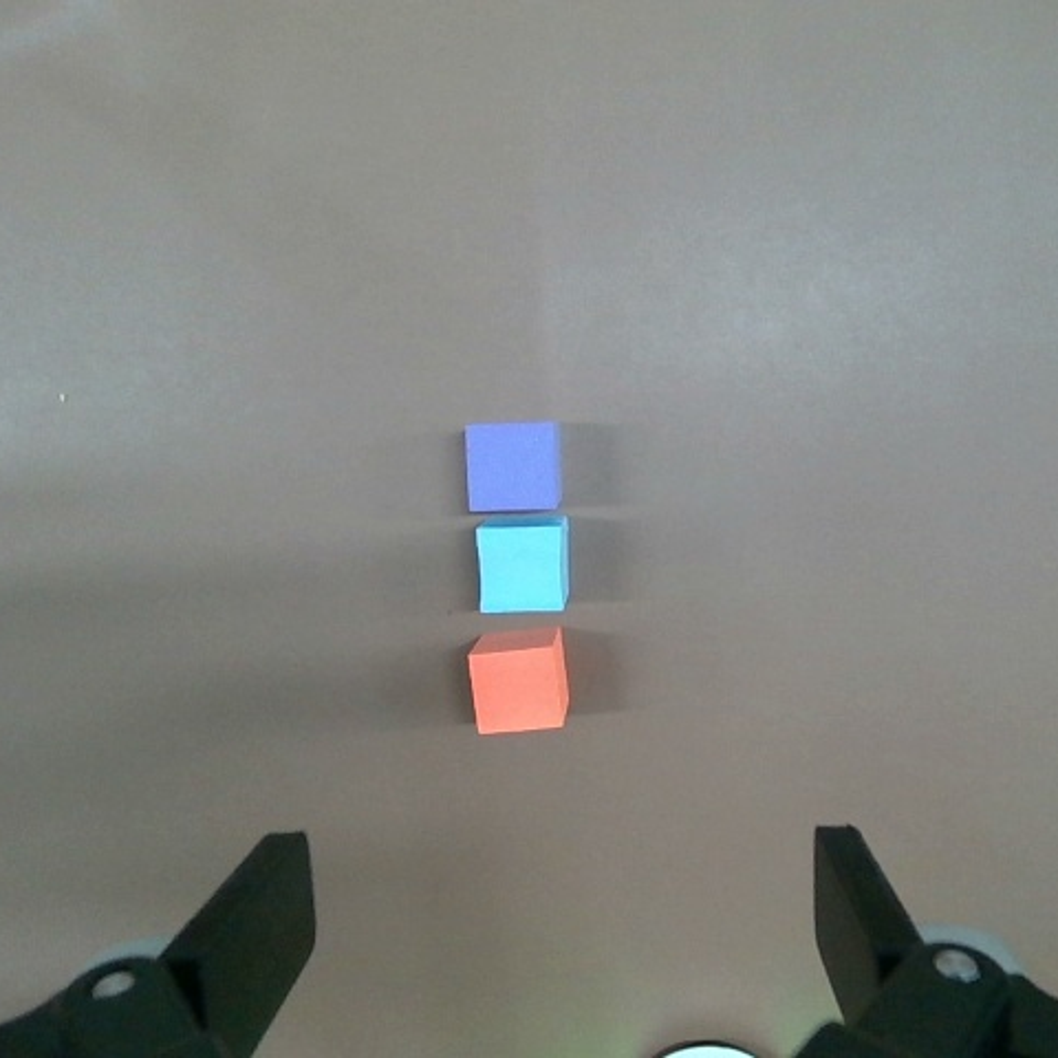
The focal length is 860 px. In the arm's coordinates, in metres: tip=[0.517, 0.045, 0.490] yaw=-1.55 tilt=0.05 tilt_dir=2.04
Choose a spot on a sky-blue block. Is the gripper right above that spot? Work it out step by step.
Sky-blue block: at (523, 552)
Going straight down, the gripper lands at: (627, 522)
Gap right in the picture: about -0.071 m
Gap up in the picture: about -0.013 m
Picture right, in the arm's axes = (cos(yaw), sin(yaw)) = (cos(-1.55), sin(-1.55)) = (0.021, -1.000)
Picture up, in the arm's axes = (-sin(yaw), cos(yaw)) = (1.000, 0.021)
Move = gap right * picture right + gap up * picture up = -0.071 * (0.021, -1.000) + (-0.013) * (1.000, 0.021) = (-0.014, 0.071) m
Target = tip + move = (0.517, 0.045) + (-0.014, 0.071) = (0.503, 0.116) m
Distance to move = sqrt((-0.014)^2 + 0.071^2) = 0.072 m
Lined up (within 0.02 m)? 0.072 >= 0.02, so no
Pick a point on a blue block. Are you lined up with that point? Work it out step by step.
Blue block: at (514, 457)
Going straight down, the gripper lands at: (627, 522)
Gap right in the picture: about -0.075 m
Gap up in the picture: about 0.054 m
Picture right, in the arm's axes = (cos(yaw), sin(yaw)) = (cos(-1.55), sin(-1.55)) = (0.021, -1.000)
Picture up, in the arm's axes = (-sin(yaw), cos(yaw)) = (1.000, 0.021)
Move = gap right * picture right + gap up * picture up = -0.075 * (0.021, -1.000) + 0.054 * (1.000, 0.021) = (0.052, 0.076) m
Target = tip + move = (0.517, 0.045) + (0.052, 0.076) = (0.569, 0.121) m
Distance to move = sqrt(0.052^2 + 0.076^2) = 0.092 m
Lined up (within 0.02 m)? 0.092 >= 0.02, so no
